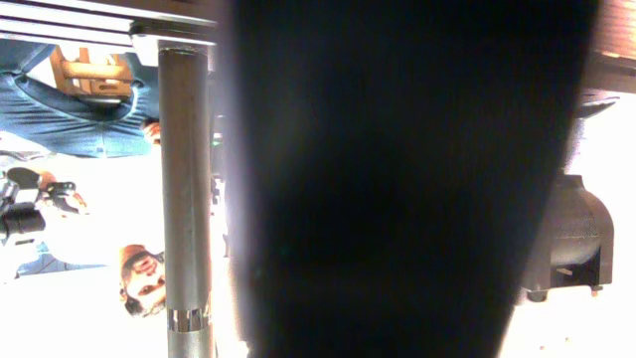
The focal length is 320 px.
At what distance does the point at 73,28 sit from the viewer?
150mm

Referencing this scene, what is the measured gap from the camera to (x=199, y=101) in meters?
0.170

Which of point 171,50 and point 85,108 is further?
point 85,108

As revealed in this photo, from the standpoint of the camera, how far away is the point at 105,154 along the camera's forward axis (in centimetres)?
107.7

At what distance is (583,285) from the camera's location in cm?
22.8

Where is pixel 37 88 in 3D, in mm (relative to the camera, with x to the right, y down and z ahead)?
(-748, -244, 846)

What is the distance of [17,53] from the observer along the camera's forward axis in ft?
2.541

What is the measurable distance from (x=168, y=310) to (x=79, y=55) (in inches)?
50.67

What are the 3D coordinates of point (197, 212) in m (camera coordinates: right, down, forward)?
(-0.065, 0.017, 0.171)

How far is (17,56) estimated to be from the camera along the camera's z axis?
774mm

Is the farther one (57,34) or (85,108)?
(85,108)

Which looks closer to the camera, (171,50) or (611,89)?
(171,50)

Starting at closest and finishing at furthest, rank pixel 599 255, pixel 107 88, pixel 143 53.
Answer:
pixel 143 53
pixel 599 255
pixel 107 88

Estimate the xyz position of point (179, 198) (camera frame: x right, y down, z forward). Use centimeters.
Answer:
(-7.3, 1.0, 16.8)

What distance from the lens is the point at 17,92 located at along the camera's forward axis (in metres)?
0.803

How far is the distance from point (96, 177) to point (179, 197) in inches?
46.47

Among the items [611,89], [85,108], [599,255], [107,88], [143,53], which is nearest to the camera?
[143,53]

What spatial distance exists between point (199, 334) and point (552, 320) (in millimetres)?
236

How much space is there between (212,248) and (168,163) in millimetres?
52

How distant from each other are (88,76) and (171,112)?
1138 mm

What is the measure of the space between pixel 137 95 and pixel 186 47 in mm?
865

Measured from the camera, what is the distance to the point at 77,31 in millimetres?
153

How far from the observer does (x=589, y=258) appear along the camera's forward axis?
8.78 inches
